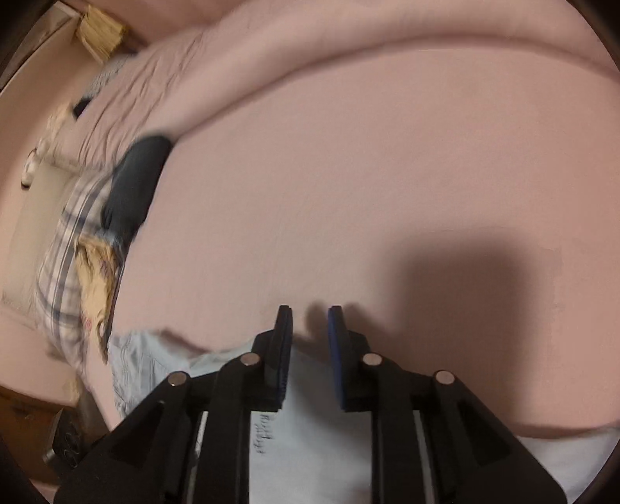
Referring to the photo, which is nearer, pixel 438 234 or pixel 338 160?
pixel 438 234

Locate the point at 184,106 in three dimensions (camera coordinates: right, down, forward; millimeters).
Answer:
(-248, -288, 361)

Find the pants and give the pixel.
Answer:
(310, 447)

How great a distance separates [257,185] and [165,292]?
16.8cm

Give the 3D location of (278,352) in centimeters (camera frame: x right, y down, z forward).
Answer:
(-1.2, 3.9, 8.7)

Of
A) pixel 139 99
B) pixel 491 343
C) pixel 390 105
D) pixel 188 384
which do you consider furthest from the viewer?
pixel 139 99

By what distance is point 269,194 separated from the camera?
22.1cm

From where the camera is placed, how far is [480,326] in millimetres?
113

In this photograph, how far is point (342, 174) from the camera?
0.194m

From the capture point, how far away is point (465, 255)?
0.132m

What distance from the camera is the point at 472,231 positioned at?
13.4 centimetres

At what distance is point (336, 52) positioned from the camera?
21.0 cm

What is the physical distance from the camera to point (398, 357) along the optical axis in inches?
4.98

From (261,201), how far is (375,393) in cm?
19.5

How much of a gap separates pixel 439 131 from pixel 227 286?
0.231m

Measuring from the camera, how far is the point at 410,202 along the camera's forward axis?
0.163 meters

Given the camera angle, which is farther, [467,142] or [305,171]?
[305,171]
